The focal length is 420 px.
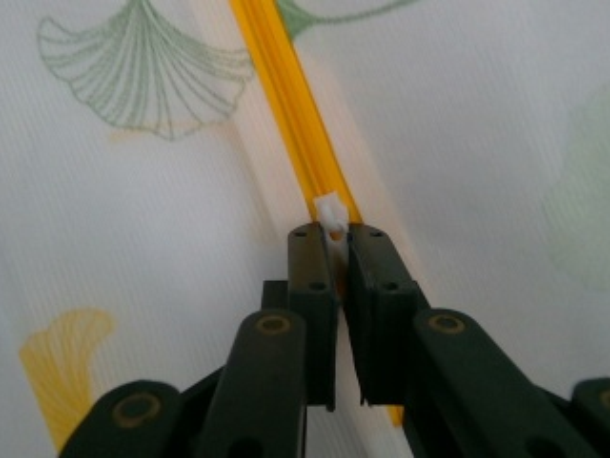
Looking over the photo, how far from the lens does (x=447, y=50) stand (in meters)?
0.112

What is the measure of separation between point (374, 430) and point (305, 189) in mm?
71

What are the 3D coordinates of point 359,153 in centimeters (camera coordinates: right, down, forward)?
(1.6, -2.1, 11.8)

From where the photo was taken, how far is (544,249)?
114 millimetres

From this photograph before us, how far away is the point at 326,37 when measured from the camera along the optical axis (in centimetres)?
11.5

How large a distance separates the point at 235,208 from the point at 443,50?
72 millimetres

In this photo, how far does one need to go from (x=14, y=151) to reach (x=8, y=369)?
0.059m

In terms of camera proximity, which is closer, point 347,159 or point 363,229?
point 363,229

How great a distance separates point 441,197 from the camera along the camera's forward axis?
11.6 cm

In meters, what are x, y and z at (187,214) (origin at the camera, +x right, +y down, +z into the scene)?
(-0.033, -0.004, 0.116)

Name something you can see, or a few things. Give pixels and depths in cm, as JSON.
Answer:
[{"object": "orange zipper", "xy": [279, 86], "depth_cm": 11.3}]

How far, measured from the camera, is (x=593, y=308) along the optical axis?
115 millimetres

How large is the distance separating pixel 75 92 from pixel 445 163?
10.4 cm

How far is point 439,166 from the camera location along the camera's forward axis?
11.6 centimetres

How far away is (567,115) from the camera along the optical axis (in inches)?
4.35

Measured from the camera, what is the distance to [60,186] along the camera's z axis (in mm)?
112
